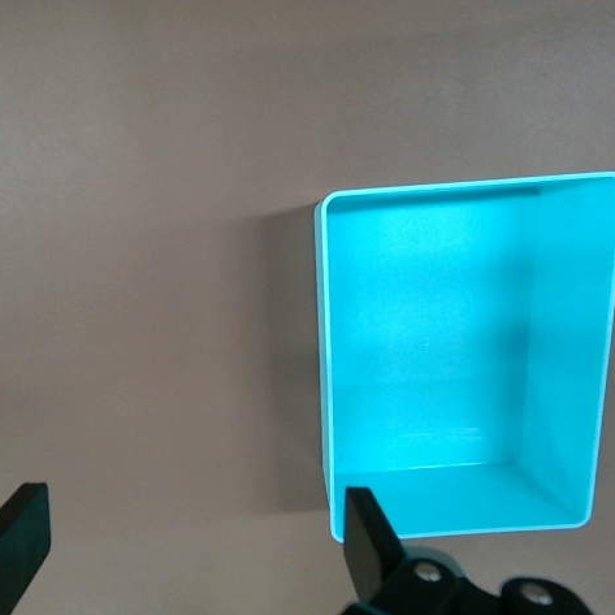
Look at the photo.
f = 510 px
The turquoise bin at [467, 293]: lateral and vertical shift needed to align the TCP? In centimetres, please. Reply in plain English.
The in-plane displacement between the gripper axis and the turquoise bin amounts to 25.3 centimeters to the right and 4.0 centimeters up.
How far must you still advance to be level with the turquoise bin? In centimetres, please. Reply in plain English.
Along where the gripper points, the separation between its tips and the turquoise bin is 35.6 centimeters.
